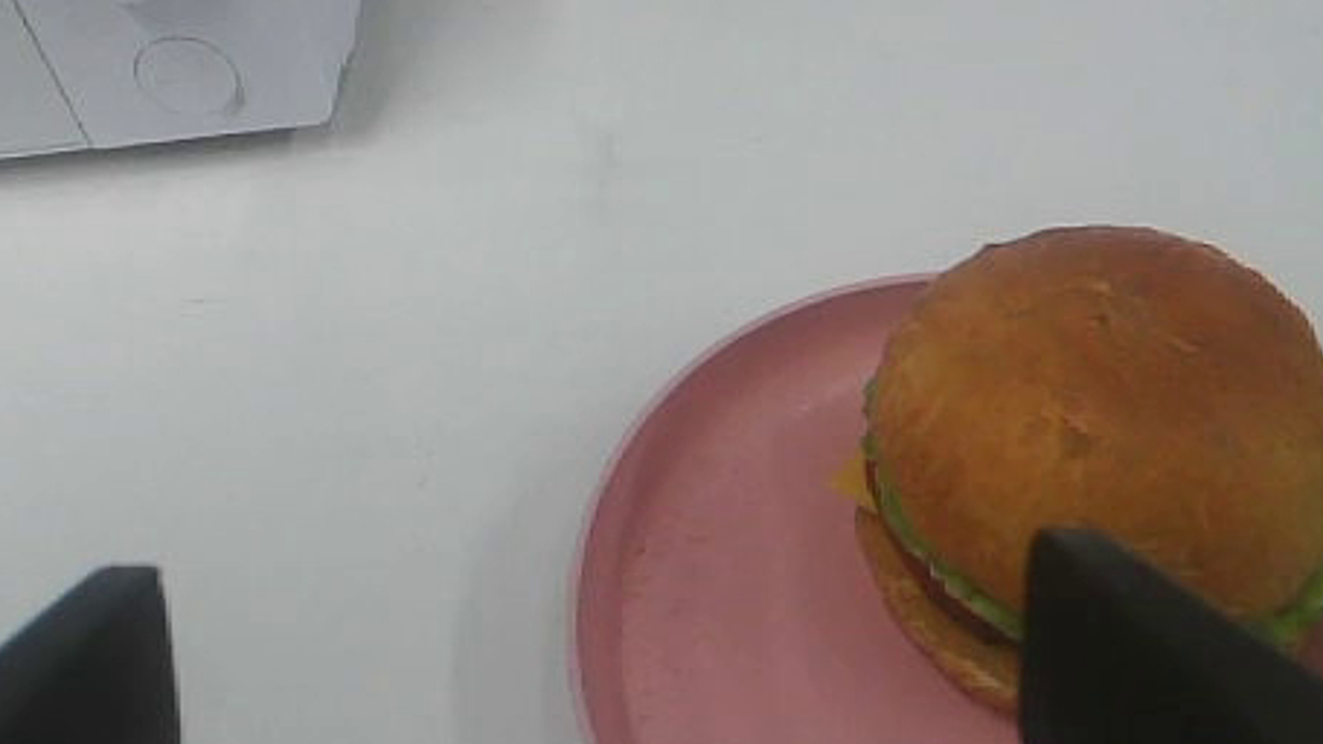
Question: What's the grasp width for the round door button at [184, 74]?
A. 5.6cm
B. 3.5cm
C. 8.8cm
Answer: B

